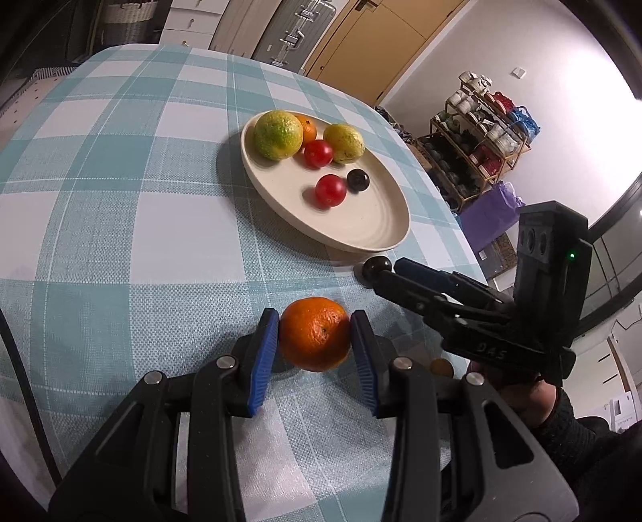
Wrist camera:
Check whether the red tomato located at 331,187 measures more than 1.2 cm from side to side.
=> yes
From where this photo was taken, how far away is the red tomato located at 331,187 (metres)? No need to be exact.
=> approximately 0.21 m
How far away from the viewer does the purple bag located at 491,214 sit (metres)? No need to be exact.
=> approximately 1.22 m
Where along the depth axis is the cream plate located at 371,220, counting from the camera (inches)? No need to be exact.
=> approximately 10 in
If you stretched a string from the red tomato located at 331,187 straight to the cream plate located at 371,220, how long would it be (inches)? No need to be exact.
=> approximately 3 in
